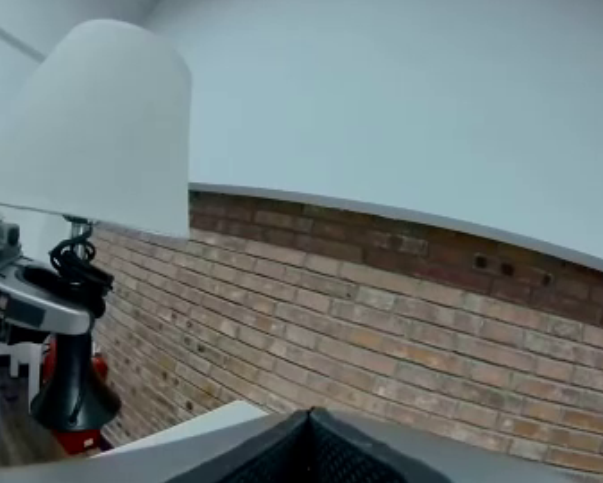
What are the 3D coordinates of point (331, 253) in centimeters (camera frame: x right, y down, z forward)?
(9.3, 3.5, 82.6)

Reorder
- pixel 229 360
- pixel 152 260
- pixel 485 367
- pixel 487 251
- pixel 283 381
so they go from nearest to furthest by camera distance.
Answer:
pixel 485 367
pixel 487 251
pixel 283 381
pixel 229 360
pixel 152 260

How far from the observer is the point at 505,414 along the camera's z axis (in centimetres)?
51.6

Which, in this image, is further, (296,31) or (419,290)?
(296,31)

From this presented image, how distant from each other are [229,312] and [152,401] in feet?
1.937

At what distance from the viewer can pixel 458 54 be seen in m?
0.665

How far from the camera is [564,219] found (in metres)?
0.472

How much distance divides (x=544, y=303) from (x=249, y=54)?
134.3 centimetres

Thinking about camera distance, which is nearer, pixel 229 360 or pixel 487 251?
pixel 487 251

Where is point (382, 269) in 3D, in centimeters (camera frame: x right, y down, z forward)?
(23.2, 7.8, 75.3)

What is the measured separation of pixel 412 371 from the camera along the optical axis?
648mm

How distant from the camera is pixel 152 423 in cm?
95.3

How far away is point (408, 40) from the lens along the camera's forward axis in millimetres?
741

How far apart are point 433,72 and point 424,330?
74.0cm

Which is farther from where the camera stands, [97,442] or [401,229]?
[97,442]

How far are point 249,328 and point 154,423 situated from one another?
681mm

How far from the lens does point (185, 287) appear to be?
1034 mm

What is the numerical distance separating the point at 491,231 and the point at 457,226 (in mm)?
84

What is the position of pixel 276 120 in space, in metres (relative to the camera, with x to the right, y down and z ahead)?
(-0.082, -0.392, 0.849)

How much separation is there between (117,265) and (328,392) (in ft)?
3.992

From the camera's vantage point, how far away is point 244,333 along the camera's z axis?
2.879ft

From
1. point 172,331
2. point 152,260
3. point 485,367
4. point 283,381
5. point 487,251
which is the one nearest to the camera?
point 485,367

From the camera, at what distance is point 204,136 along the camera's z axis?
97.2cm
